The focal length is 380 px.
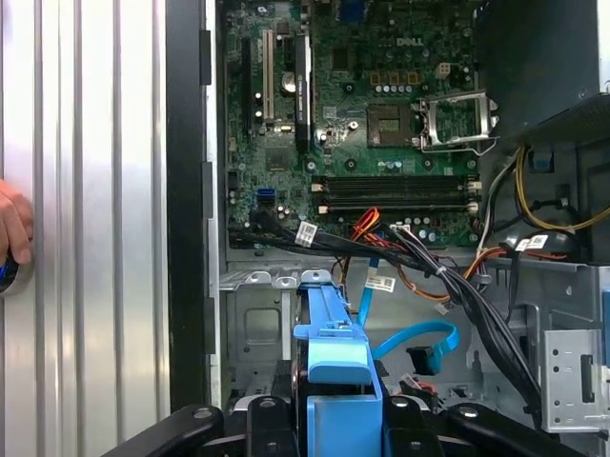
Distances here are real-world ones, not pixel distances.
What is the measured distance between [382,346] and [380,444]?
17.7 centimetres

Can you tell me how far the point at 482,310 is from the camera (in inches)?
10.92

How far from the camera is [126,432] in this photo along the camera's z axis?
0.38 m

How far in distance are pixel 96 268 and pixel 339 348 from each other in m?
0.34

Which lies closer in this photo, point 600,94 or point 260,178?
point 600,94

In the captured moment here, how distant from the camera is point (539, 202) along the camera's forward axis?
378 millimetres

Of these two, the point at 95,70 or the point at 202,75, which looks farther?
the point at 95,70

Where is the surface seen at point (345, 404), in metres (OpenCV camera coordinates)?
(0.012, 0.049, 0.107)

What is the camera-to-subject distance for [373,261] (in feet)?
1.05

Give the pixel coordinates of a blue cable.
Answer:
(420, 327)

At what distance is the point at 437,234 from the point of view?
0.37m

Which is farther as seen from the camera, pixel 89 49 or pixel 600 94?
pixel 89 49

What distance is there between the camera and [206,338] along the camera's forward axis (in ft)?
0.69

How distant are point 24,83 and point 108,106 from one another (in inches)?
3.43

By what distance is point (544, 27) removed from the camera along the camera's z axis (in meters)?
0.28

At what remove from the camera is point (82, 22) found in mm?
383

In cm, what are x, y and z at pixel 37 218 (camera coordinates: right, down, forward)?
(-26.8, -1.4, 37.8)

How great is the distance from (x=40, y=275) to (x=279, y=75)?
1.023 ft
